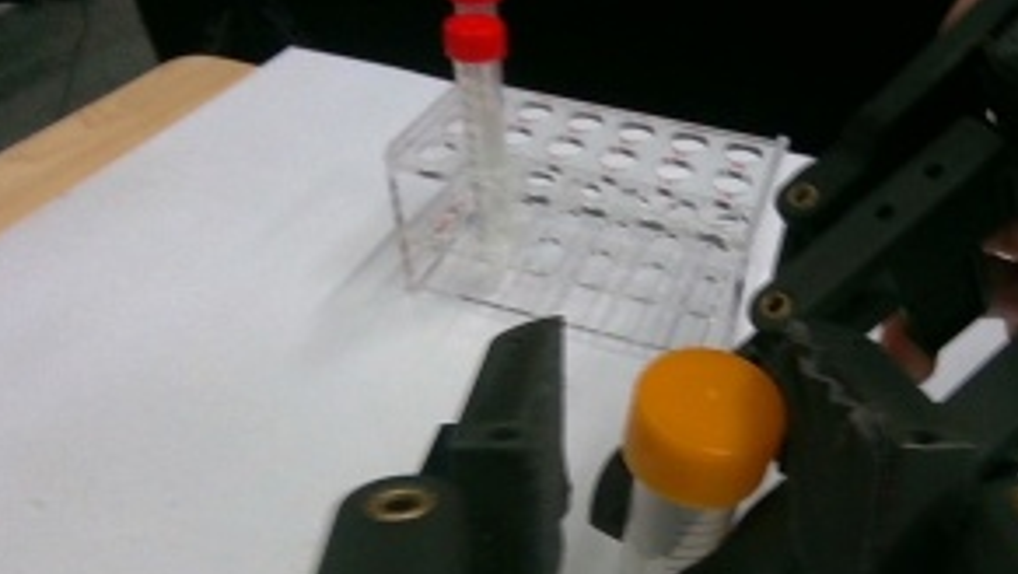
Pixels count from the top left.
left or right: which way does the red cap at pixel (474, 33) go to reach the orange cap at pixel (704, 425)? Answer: Right.
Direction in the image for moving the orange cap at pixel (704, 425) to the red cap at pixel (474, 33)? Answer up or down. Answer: Up.
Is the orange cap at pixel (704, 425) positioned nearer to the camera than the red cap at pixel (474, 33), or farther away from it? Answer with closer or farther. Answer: Closer.
